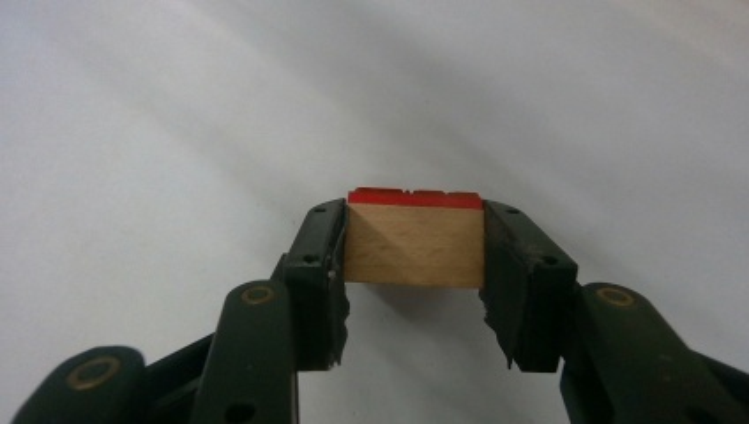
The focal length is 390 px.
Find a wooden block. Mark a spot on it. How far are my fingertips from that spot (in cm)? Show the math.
Where the fingertips would meet: pixel (404, 234), depth ≈ 11.2 cm
Wooden block: pixel (414, 241), depth ≈ 8.5 cm
Ahead = object depth − fingertip depth = 8.5 − 11.2 = -2.7 cm
Right of the fingertips ≈ 0.0 cm
Down from the fingertips ≈ 0.0 cm
Total distance = √(ahead² + right² + down²) = √((-2.7)² + 0.0² + 0.0²) = 2.7 cm
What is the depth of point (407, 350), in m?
0.12
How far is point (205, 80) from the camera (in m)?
0.14
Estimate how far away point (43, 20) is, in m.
0.14
